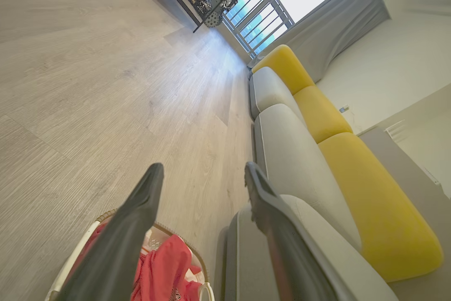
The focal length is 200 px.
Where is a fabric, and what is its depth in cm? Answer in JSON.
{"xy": [403, 252], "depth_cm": 99.0}
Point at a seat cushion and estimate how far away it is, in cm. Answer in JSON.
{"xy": [299, 172], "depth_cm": 107.2}
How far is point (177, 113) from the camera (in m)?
1.069
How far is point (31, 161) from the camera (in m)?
0.474
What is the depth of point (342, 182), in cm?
149.9
